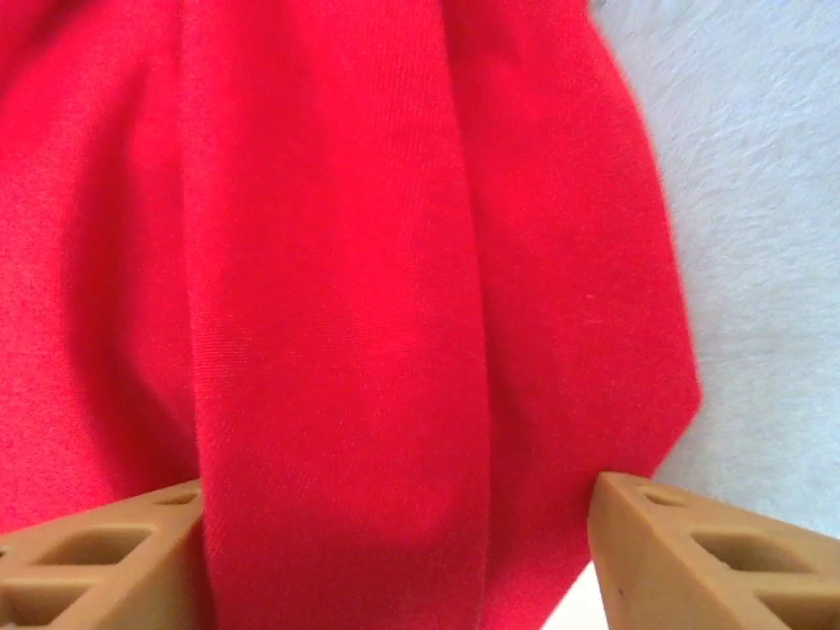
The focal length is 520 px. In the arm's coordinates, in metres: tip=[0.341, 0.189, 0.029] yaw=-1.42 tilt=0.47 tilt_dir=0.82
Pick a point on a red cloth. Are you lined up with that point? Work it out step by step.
Red cloth: at (336, 261)
Going straight down, the gripper lands at: (420, 498)
Offset right in the image: about -0.012 m
Offset up in the image: about 0.043 m
Image right, in the arm's axes = (cos(yaw), sin(yaw)) = (cos(-1.42), sin(-1.42)) = (0.150, -0.989)
Image up, in the arm's axes = (-sin(yaw), cos(yaw)) = (0.989, 0.150)
Move = offset right * image right + offset up * image up = -0.012 * (0.150, -0.989) + 0.043 * (0.989, 0.150) = (0.041, 0.018) m
Target = tip + move = (0.341, 0.189) + (0.041, 0.018) = (0.382, 0.207) m
Distance to move = sqrt(0.041^2 + 0.018^2) = 0.045 m
Lined up (within 0.02 m)? 0.045 >= 0.02, so no
